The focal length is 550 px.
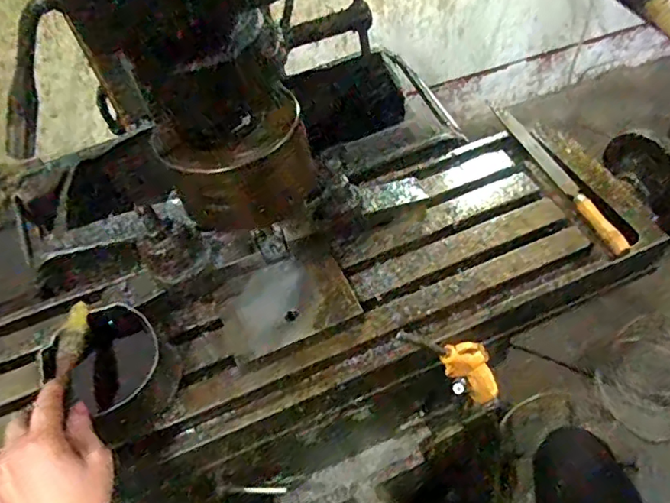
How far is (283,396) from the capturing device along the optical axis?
521mm

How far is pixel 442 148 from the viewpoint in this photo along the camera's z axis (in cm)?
69.0

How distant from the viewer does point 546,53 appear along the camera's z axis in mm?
1962

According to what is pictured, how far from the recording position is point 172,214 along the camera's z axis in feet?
1.777

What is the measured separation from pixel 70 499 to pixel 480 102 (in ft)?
6.338

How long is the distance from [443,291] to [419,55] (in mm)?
1511

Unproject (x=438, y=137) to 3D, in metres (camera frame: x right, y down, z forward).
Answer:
(0.132, -0.146, 0.696)

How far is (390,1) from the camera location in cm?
170.2

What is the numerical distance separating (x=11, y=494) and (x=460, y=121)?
6.400 ft

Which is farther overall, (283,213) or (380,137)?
(380,137)

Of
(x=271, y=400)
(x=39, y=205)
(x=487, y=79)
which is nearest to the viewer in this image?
(x=271, y=400)

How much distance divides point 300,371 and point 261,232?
146 mm

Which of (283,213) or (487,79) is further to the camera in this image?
(487,79)

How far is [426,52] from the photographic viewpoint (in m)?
1.878

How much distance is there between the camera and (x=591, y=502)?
2.007 ft

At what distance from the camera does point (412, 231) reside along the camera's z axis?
618 mm

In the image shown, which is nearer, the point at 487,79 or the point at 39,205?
the point at 39,205

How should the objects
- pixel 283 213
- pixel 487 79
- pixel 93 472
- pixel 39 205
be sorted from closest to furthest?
pixel 93 472
pixel 283 213
pixel 39 205
pixel 487 79

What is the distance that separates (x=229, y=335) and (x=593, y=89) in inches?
76.07

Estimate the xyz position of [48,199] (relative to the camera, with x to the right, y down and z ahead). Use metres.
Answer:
(-0.388, -0.070, 0.781)

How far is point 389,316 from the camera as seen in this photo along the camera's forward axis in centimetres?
55.0

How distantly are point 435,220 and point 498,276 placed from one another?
10.2 cm

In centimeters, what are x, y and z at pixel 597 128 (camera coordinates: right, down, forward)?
(103.2, -48.5, 209.7)
